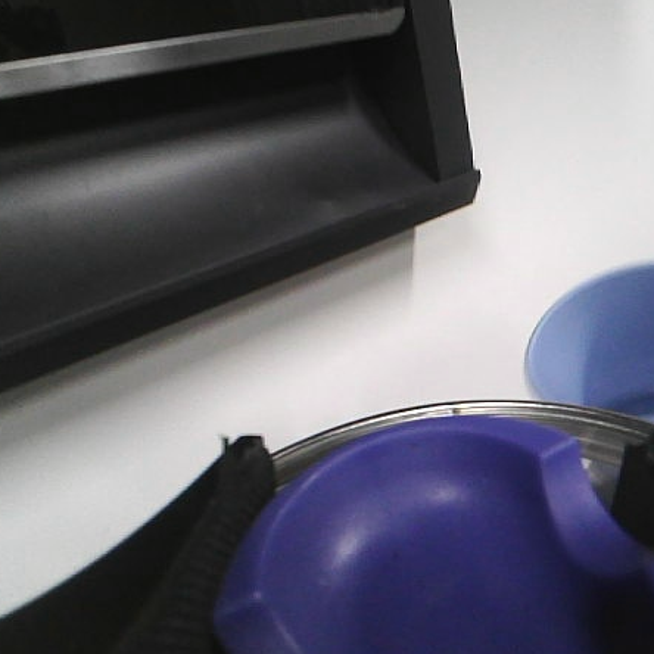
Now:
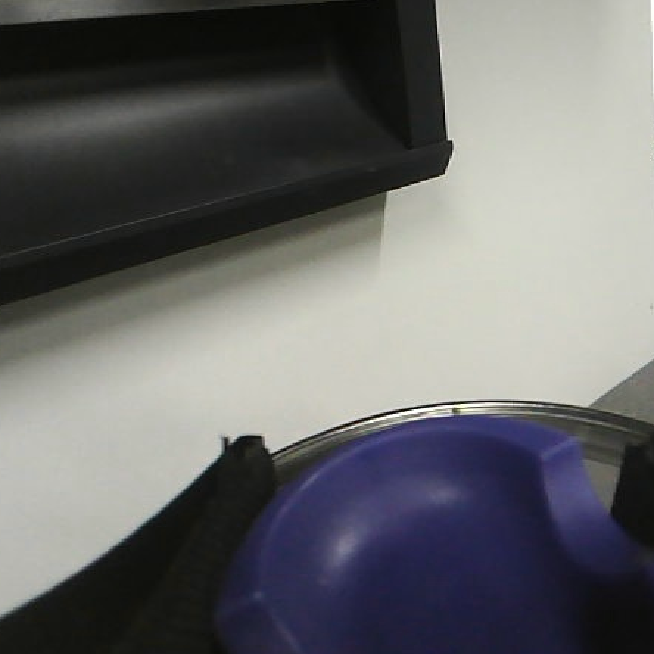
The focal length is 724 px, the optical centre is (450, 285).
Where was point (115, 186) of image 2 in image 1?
[145, 245]
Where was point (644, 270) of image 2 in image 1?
out of view
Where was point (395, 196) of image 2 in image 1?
[424, 228]
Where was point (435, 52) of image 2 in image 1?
[457, 81]
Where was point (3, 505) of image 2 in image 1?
[50, 574]
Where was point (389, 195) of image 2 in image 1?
[418, 228]
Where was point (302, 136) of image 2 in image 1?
[328, 177]
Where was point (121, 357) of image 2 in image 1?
[159, 414]
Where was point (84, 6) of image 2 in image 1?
[104, 69]
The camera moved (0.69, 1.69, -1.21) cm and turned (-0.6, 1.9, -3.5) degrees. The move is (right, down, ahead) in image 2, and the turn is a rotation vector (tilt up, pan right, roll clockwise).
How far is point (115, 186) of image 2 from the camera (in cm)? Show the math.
In image 1: (145, 245)
Lens distortion: small
Without the rotation = (145, 245) rotated by (0.6, -1.9, 3.5) degrees = (119, 217)
Shift in y = 217 − 186 = 31 px
Pixels from centre = 217 − 285 = -68 px
Depth = (focal length × move down − pixels from centre × move ahead) ÷ shift = (724 × 1.69 − (-68) × (-1.21)) ÷ 31 = (1223.56 − 82.28) ÷ 31 = 1141.28 ÷ 31 = 36.8 cm
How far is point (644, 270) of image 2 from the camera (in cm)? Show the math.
In image 1: out of view, so can't triangulate
Depth by eye ≈ 81.7 cm
